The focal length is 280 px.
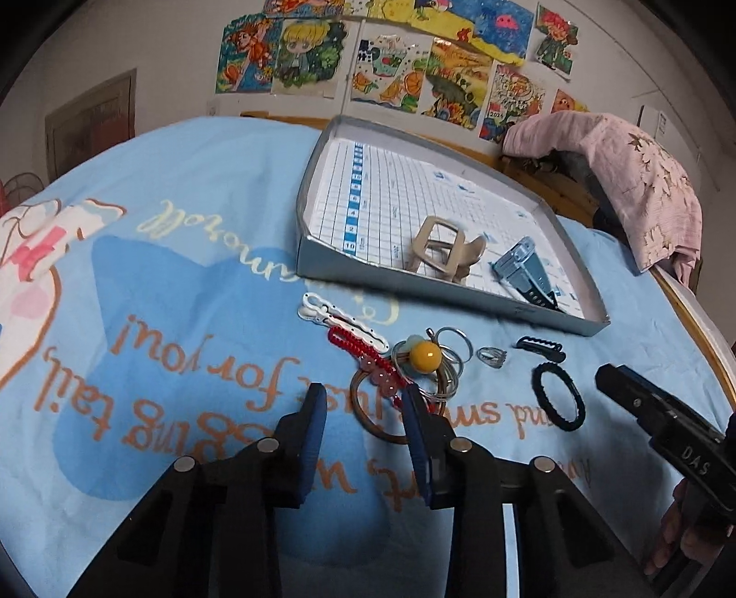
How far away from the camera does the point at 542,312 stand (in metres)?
0.210

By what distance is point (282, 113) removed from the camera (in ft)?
2.847

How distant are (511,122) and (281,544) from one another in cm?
134.4

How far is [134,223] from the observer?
133 mm

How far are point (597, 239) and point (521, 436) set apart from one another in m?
0.531

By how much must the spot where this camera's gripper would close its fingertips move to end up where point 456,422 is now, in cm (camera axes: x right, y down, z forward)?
(5.1, 2.1, 1.4)

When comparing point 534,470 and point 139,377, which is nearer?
point 534,470

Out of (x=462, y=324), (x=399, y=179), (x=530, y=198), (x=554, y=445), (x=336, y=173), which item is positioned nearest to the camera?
(x=554, y=445)

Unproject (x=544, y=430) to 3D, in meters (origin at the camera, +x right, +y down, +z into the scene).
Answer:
(0.112, 0.068, 0.141)

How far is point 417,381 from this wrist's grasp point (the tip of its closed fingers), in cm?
4.2

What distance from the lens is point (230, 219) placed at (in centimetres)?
17.7

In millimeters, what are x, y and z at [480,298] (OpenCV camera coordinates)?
(86, -17, 197)

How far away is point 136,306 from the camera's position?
10.9cm

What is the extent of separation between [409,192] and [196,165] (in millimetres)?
220

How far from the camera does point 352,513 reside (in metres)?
0.087

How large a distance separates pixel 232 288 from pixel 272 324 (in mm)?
39

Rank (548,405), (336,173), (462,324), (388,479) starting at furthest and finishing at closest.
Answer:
(336,173) → (462,324) → (548,405) → (388,479)

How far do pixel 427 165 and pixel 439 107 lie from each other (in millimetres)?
848

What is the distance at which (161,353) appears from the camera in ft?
0.363

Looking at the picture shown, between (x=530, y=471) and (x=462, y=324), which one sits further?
(x=462, y=324)

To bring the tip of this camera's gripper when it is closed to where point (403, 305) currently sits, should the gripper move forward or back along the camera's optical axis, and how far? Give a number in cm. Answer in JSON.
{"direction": "forward", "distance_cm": 7.2}

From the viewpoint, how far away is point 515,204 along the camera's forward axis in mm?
379

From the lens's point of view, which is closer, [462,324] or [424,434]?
[424,434]

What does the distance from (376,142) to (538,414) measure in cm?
35.4

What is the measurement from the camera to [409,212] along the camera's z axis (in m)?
0.259

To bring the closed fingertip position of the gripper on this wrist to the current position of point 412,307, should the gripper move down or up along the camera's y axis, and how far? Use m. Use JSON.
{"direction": "up", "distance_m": 0.045}

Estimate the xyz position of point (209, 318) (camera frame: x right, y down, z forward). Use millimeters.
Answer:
(-84, -1, 139)
